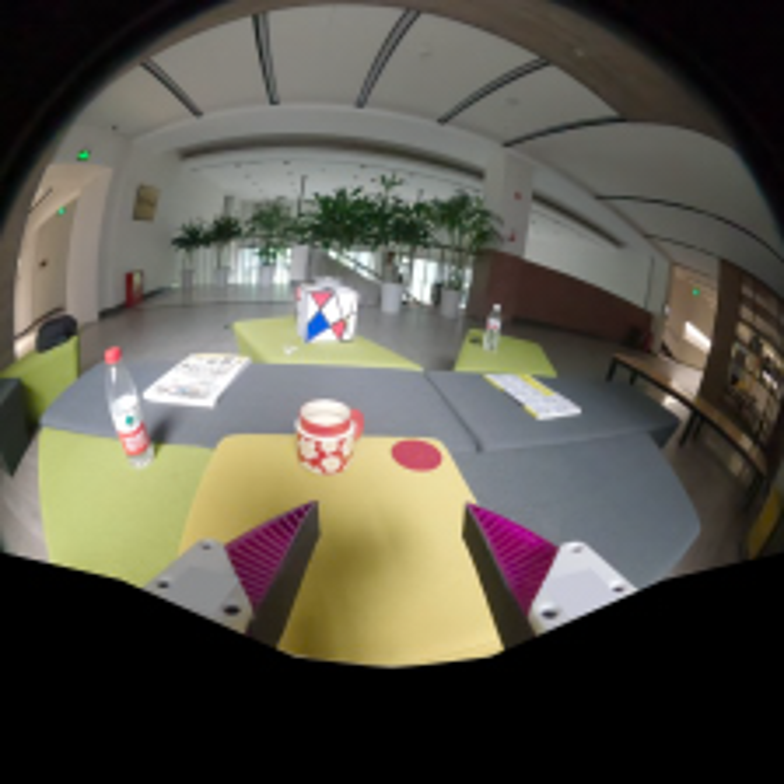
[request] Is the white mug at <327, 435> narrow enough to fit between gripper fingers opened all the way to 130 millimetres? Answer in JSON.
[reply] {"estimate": true}
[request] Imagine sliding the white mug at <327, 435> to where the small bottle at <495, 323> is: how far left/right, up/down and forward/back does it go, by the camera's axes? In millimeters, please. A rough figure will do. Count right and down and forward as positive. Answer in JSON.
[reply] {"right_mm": 598, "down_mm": -394, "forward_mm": 995}
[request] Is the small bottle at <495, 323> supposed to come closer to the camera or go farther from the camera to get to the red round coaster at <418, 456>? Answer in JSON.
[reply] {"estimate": "closer"}
